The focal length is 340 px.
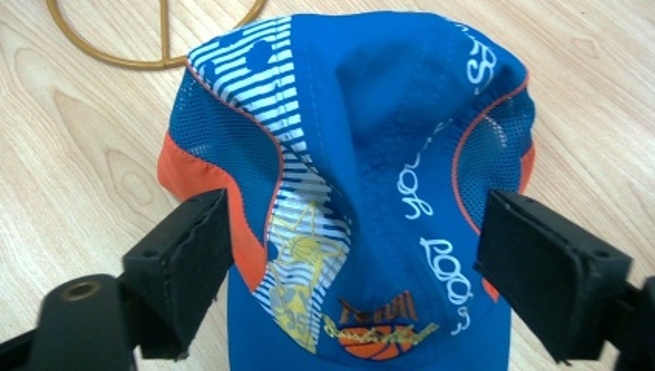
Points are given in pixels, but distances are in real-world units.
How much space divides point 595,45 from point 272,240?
0.252 m

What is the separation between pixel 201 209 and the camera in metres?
0.083

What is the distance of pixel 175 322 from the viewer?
2.60 inches

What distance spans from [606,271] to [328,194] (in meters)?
0.079

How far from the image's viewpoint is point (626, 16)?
0.764 ft

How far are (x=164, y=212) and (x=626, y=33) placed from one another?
12.85 inches

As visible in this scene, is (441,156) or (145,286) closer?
(145,286)

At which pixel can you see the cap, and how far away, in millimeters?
(371, 116), 111 millimeters

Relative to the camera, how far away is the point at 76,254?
0.632ft

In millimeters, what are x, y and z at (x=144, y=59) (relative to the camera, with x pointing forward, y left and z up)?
(221, 121, 83)

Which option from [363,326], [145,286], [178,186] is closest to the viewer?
[145,286]

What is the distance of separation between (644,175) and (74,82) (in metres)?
0.366

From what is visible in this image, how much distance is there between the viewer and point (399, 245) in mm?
126

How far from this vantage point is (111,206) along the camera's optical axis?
0.653 ft

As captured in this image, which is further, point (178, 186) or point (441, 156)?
point (178, 186)

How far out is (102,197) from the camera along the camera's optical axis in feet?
0.657

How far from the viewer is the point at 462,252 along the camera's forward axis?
0.449 ft

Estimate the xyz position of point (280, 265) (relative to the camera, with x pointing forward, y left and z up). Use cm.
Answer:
(14.3, 2.0, -3.4)
